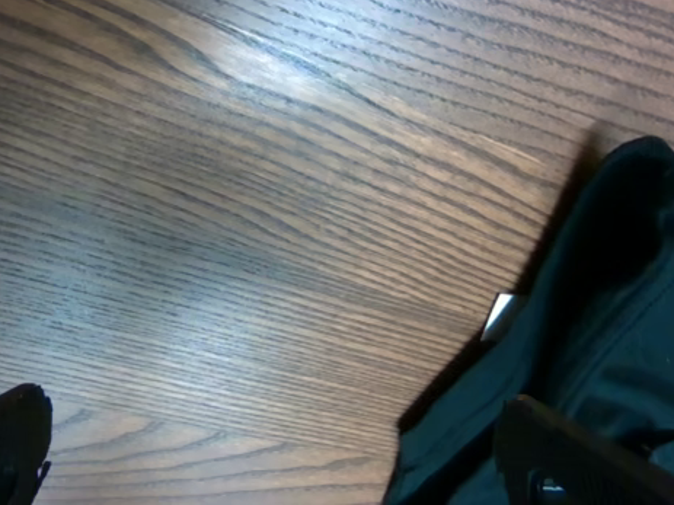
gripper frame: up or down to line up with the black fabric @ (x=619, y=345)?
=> down
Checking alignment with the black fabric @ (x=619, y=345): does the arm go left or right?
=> right
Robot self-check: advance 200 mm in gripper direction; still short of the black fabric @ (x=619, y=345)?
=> no
